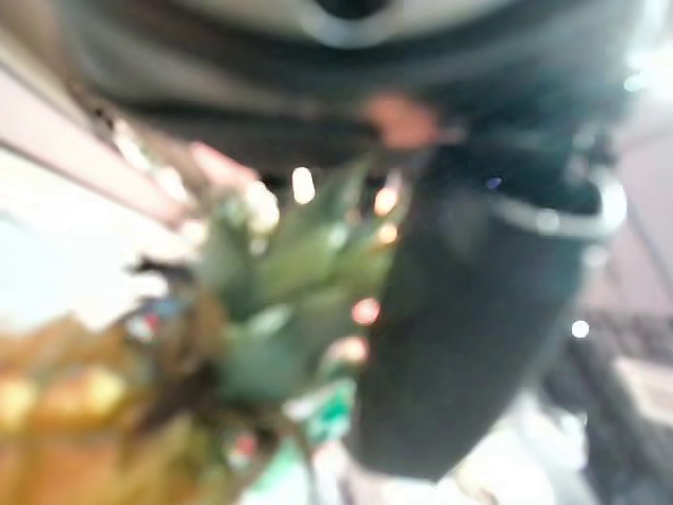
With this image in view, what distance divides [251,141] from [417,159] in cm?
3.2

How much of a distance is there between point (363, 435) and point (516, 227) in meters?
0.05

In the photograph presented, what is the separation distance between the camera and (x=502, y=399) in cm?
5.3

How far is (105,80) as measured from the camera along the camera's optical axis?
51 millimetres

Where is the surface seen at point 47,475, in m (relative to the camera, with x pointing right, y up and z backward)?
(-0.096, -0.066, -0.098)

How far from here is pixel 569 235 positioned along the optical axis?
1.72 inches

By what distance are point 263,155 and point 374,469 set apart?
7.2 cm

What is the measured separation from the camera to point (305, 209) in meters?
0.12

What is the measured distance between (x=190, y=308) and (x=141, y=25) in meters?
0.11

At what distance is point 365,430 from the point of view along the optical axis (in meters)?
0.07

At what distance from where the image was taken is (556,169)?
0.164ft

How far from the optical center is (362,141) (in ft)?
0.19

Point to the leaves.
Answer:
[285,304]

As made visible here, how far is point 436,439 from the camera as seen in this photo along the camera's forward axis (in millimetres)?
60

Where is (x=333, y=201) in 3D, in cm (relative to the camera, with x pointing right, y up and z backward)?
(-0.6, 2.0, -10.0)
